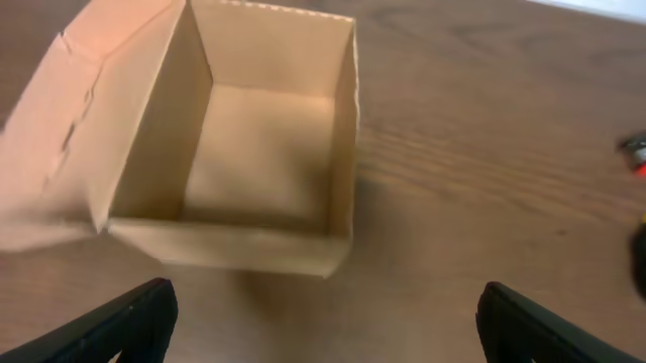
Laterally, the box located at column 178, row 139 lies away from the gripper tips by 11.9 centimeters to the left.
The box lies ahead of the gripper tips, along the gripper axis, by 18.3 centimeters.
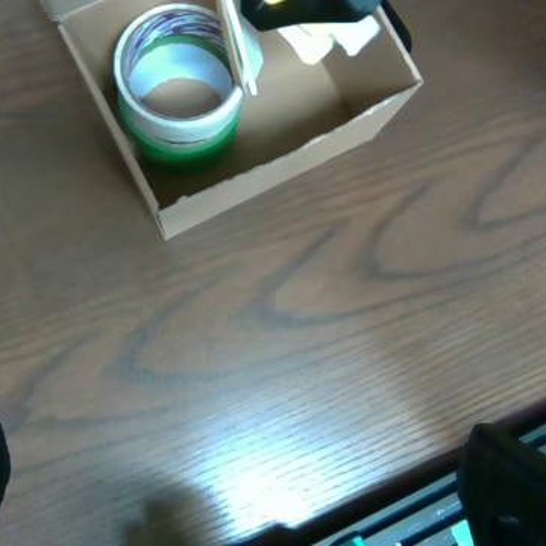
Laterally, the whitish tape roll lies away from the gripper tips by 4.3 centimeters to the left.
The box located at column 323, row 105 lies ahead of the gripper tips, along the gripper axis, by 36.1 centimeters.
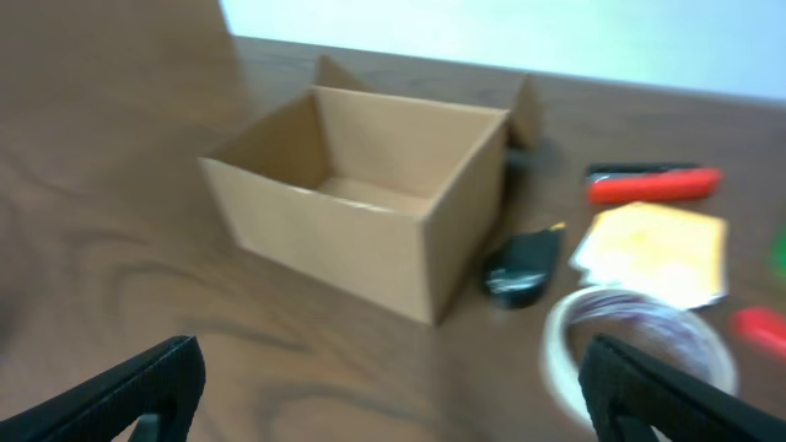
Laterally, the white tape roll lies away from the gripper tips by 17.3 centimeters to the right.
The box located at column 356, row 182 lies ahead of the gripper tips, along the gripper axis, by 33.0 centimeters.
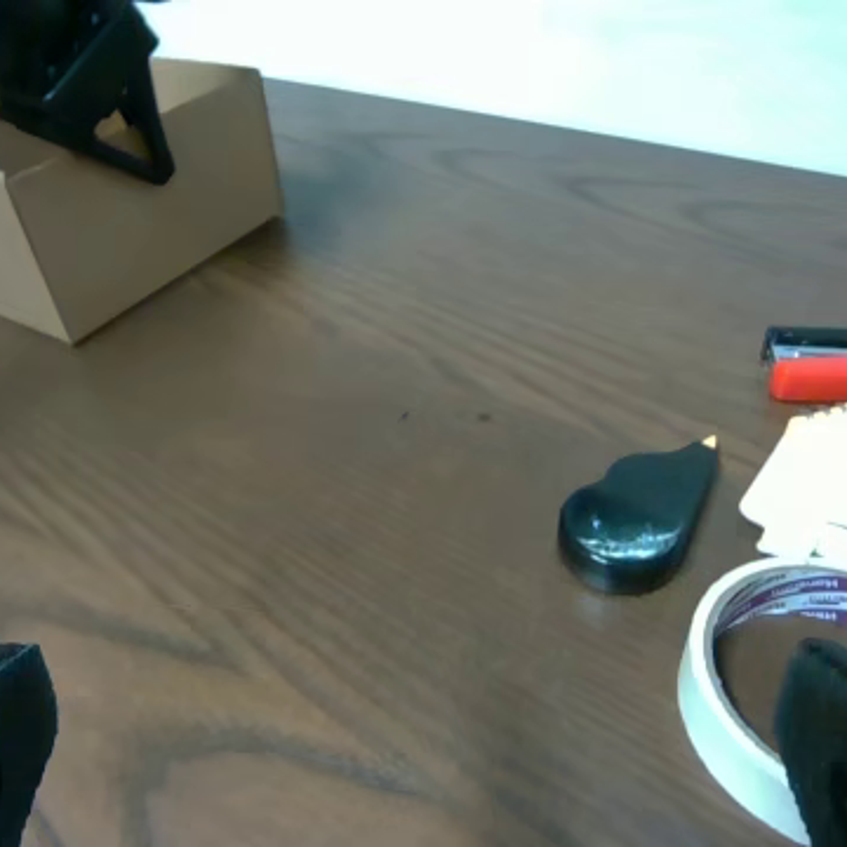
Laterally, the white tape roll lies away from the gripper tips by 14.8 centimeters to the right.
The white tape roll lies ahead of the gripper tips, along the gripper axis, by 14.1 centimeters.
